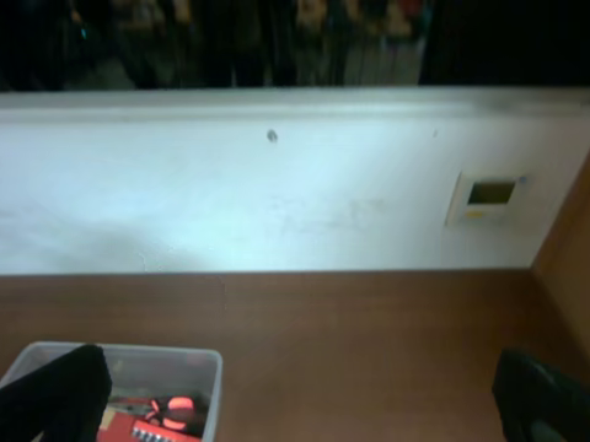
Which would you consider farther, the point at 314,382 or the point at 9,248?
the point at 9,248

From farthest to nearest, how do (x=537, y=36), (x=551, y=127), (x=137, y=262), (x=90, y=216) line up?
(x=137, y=262) → (x=90, y=216) → (x=551, y=127) → (x=537, y=36)

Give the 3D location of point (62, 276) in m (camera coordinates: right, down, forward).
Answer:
(-0.506, 0.122, 0.870)

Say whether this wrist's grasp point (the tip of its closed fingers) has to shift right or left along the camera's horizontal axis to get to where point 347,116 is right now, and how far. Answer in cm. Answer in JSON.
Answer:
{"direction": "right", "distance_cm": 8.4}

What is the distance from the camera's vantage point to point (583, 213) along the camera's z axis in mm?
739

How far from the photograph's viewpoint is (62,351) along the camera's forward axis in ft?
2.099

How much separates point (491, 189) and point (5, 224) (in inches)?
37.24

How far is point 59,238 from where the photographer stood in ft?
2.659

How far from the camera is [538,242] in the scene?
33.26 inches

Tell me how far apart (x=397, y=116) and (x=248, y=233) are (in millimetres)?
366

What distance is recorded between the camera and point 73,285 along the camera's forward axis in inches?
33.50

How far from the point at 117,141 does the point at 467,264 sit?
0.752m

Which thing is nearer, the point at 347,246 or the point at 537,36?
the point at 537,36

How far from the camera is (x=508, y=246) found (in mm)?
848

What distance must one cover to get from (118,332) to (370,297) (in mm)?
500

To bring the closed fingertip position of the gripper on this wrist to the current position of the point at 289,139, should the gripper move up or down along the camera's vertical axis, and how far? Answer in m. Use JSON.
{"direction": "up", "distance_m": 0.173}

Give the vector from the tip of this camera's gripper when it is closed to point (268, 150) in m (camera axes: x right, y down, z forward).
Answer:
(-0.047, -0.156, 0.595)

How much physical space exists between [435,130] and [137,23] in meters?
0.504

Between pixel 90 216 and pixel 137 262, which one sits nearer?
pixel 90 216

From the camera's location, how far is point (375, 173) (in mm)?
724

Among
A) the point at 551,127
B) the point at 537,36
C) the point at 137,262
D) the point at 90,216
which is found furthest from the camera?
the point at 137,262

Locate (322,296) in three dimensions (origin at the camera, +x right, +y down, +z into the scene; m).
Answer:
(0.058, 0.157, 0.830)

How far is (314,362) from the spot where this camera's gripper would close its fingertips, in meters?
0.657

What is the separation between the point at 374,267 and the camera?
881 millimetres

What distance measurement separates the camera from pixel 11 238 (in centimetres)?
80.8

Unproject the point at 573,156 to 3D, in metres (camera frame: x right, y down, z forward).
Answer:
(0.506, -0.117, 0.710)
